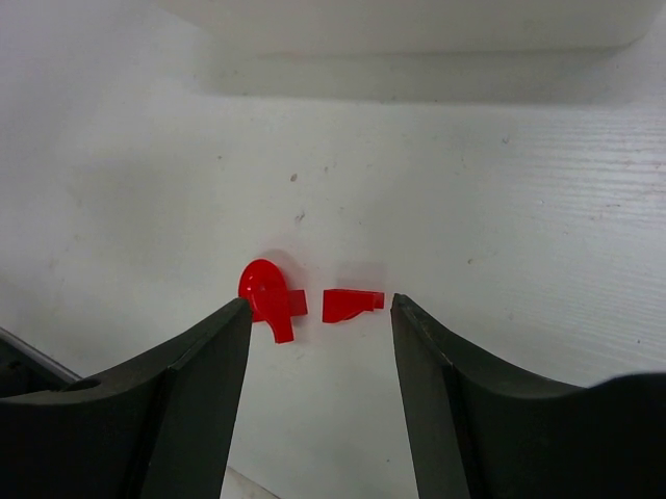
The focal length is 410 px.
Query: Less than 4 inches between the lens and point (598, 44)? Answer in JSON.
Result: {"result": false}
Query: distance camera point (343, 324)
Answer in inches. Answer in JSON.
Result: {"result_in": 9.7}
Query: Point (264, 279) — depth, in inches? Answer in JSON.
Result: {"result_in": 10.2}
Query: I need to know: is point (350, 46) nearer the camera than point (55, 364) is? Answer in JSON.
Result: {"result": true}
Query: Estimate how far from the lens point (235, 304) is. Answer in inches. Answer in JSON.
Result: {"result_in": 5.4}
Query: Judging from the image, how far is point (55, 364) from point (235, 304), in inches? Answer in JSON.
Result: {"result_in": 14.7}
